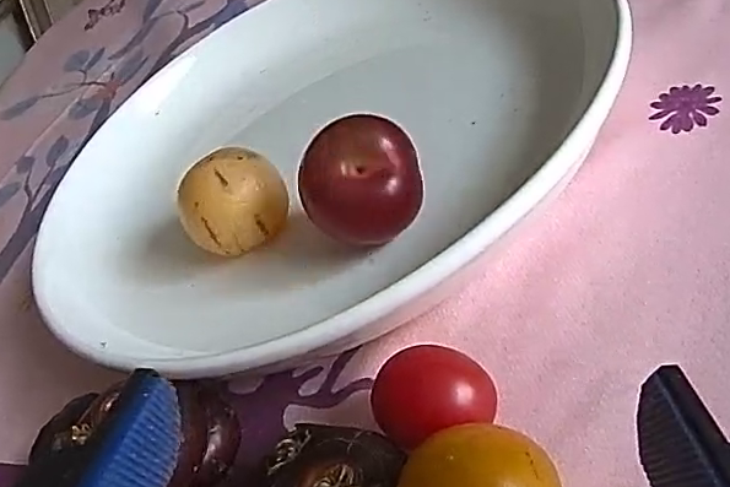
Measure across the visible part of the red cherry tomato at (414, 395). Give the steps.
True span: about 3.1 cm
Edges: (373, 410), (486, 371)
Apparent span = sqrt((486 - 373)^2 + (410 - 371)^2) = 120 px
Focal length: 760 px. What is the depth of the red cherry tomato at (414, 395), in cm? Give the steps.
Depth = focal length * true span / apparent span = 760 * 3.1 / 120 = 19.6 cm
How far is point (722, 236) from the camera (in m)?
0.205
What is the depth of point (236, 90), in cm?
38.2
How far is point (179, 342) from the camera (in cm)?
24.7
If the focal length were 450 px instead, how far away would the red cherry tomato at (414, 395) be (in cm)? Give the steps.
Depth = focal length * true span / apparent span = 450 * 3.1 / 120 = 11.6 cm
